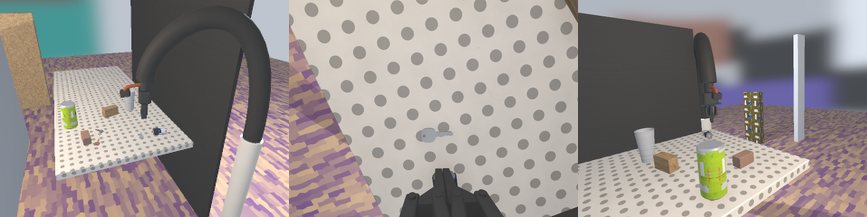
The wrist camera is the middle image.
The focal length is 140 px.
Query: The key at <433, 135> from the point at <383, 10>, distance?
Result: 6.8 inches
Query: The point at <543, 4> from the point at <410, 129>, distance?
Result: 9.5 inches
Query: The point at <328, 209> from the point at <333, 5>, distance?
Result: 45.4 inches
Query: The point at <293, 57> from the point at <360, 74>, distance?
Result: 35.2 inches
